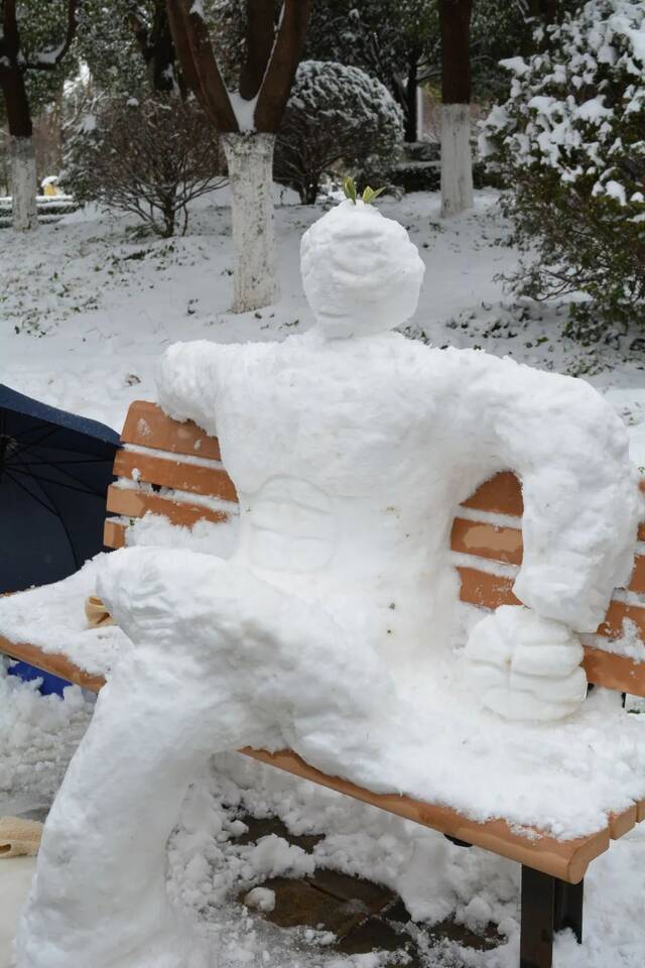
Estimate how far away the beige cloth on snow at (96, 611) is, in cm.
325.8
